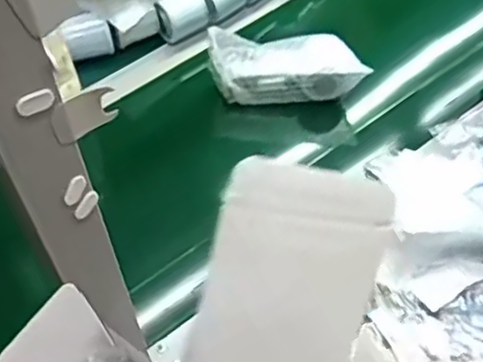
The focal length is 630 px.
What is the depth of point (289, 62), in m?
0.748
